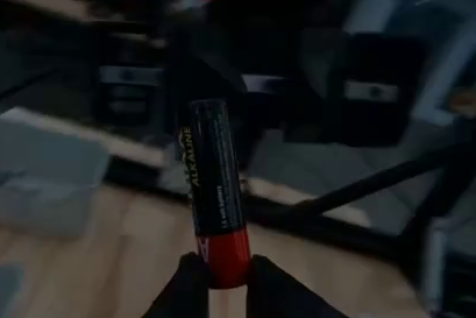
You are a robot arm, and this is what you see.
| the black battery at pixel (213, 168) long side | 53 mm |
| width across the black battery at pixel (213, 168) | 14 mm |
| the black battery at pixel (213, 168) depth estimate | 104 mm |
